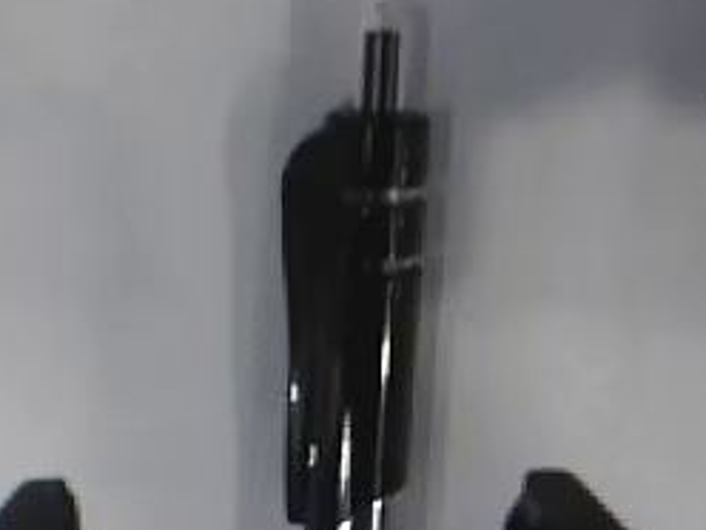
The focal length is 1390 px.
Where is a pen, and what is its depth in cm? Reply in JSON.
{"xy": [357, 175], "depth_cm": 14.9}
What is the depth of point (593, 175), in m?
0.157
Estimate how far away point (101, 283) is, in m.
0.163
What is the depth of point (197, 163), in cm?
15.9
